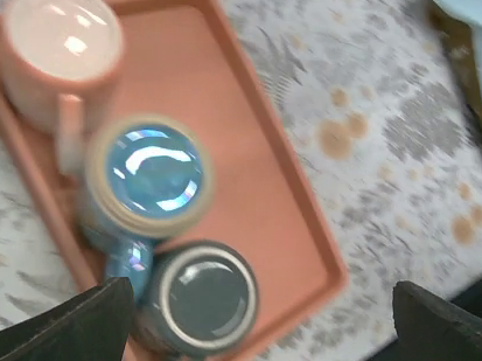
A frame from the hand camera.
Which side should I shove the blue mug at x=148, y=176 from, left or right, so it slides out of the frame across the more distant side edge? Left
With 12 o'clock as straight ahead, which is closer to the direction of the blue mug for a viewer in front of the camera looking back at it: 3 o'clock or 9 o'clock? 3 o'clock
